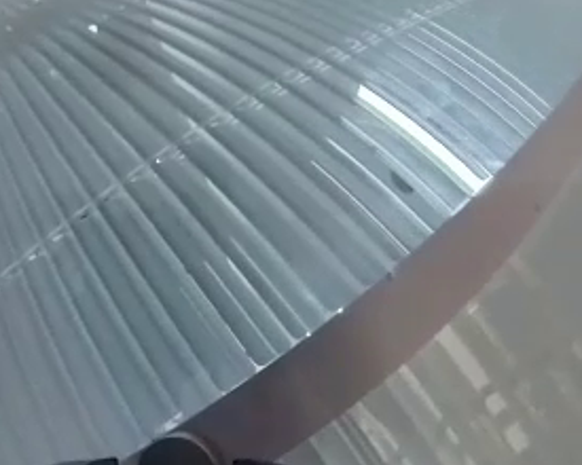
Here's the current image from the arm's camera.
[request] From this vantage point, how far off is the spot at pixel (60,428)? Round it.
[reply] About 11 cm from the camera.
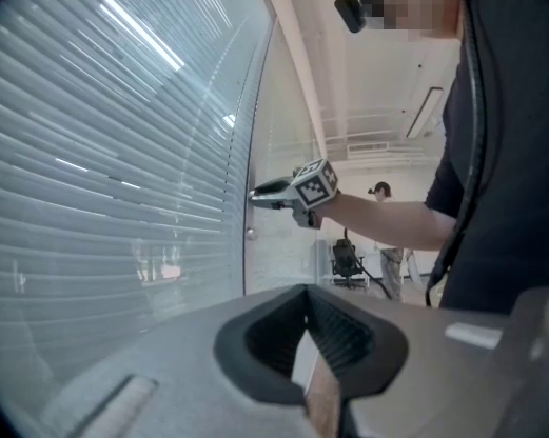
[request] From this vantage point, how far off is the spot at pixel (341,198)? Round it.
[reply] About 31 cm from the camera.
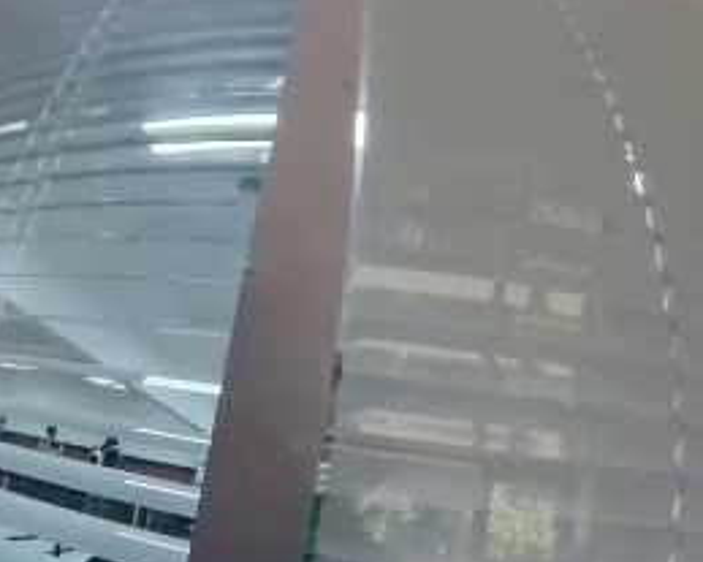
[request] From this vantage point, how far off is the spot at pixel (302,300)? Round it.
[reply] About 13 cm from the camera.
